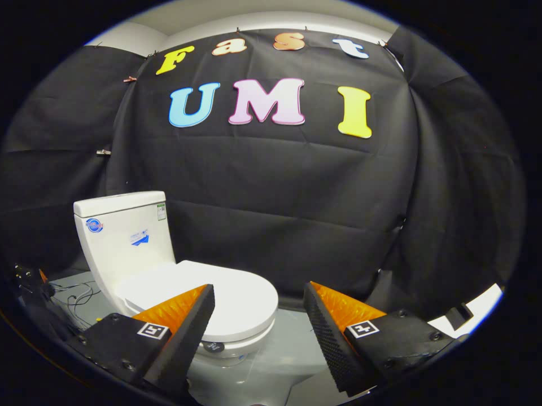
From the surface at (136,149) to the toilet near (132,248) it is 968 mm.
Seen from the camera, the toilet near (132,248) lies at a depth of 479 mm.
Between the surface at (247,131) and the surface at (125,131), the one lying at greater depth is the surface at (125,131).
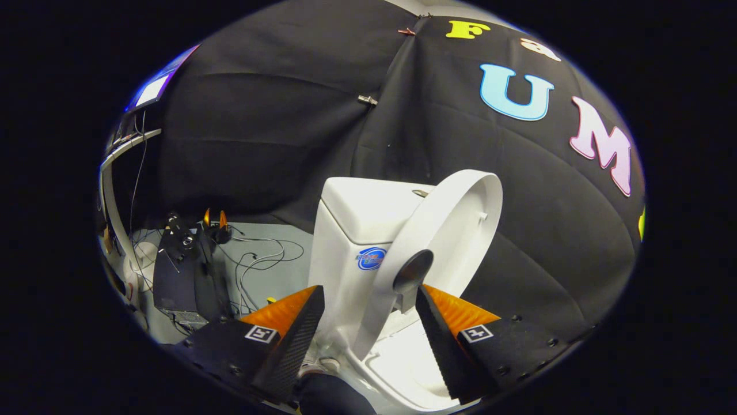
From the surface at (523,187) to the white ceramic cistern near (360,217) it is 665 mm.
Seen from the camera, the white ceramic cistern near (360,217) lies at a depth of 192 mm.
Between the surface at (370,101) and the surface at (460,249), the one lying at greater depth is the surface at (370,101).
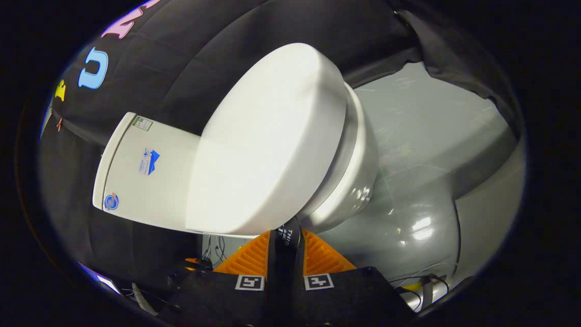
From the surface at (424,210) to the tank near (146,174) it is 715 mm.
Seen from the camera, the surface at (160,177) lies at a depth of 375 mm.
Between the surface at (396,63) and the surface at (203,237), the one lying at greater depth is the surface at (203,237).
